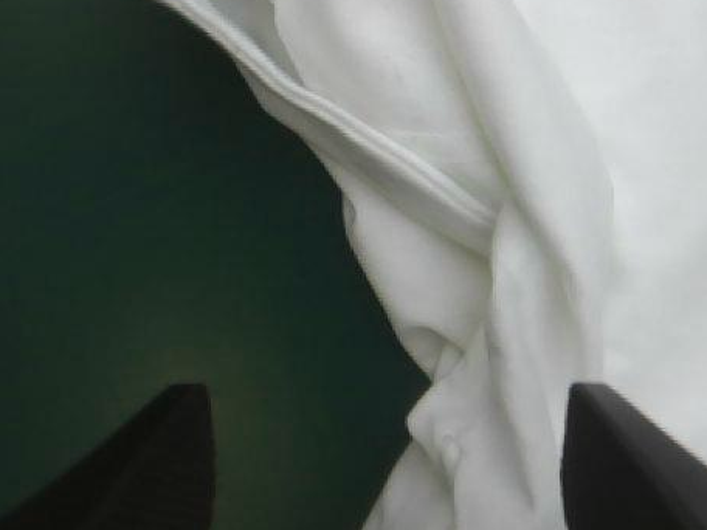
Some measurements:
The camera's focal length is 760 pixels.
camera to the T-shirt at (672,135) distance pls
In inches, please. Return JSON.
Answer: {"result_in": 7.7}
depth of the surface at (374,406)
In inches, please. Return JSON.
Answer: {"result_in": 8.9}
Is the surface at (591,513) located more distant from the camera compared to the surface at (476,22)? Return JSON.
Answer: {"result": false}
Next, the distance between the surface at (465,316) and the surface at (476,22). In inches, please. Return JSON.
Answer: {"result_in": 3.1}
How far does the camera sit from the surface at (658,110)? In inches, please. Return JSON.
Answer: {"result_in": 7.6}
